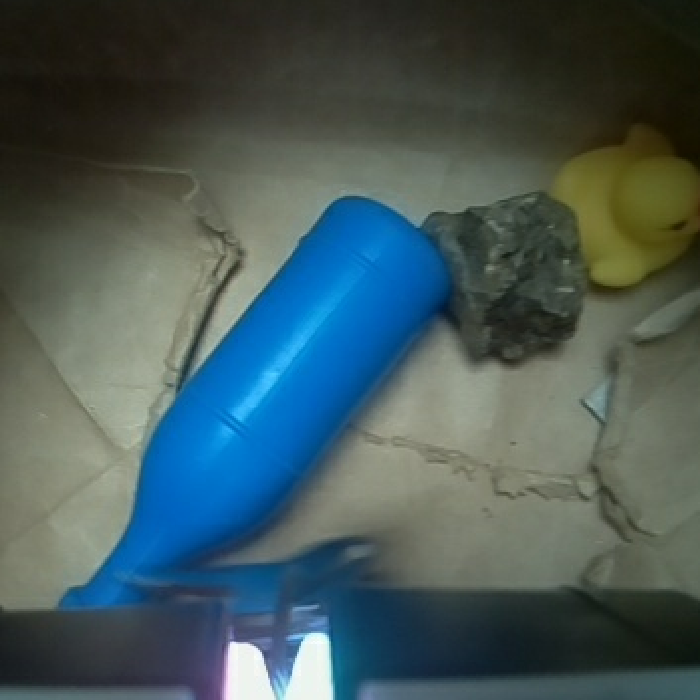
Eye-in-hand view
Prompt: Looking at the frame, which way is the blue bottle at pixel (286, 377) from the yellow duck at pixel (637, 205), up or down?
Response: down

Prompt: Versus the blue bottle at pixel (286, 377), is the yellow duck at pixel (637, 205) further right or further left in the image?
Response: right

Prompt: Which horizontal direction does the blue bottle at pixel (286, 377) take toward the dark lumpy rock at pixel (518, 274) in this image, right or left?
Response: right

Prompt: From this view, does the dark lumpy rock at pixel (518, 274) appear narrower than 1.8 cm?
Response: No

